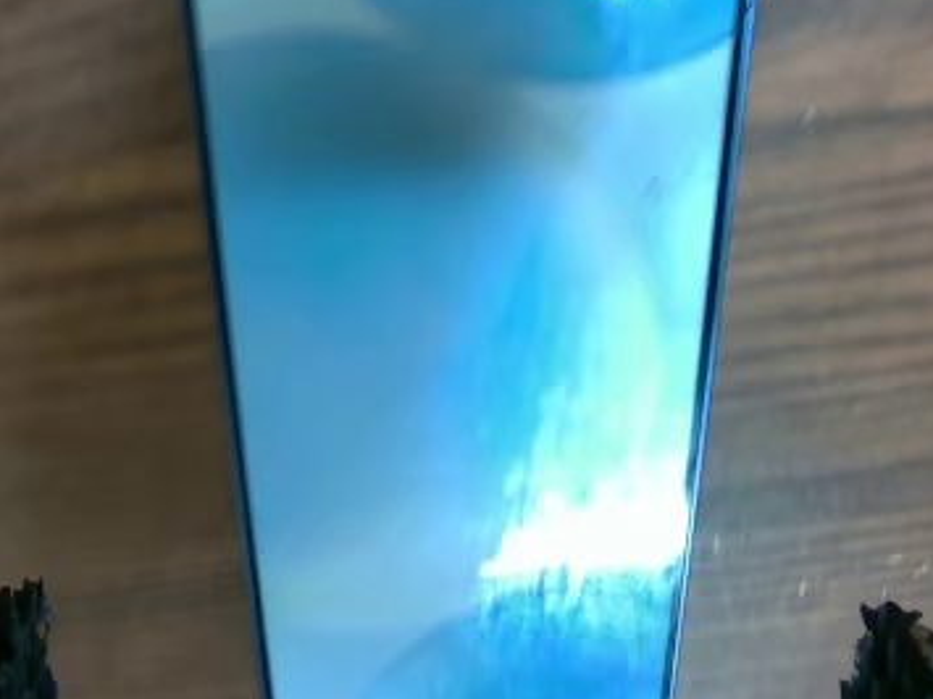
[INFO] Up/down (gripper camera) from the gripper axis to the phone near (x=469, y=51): Up.
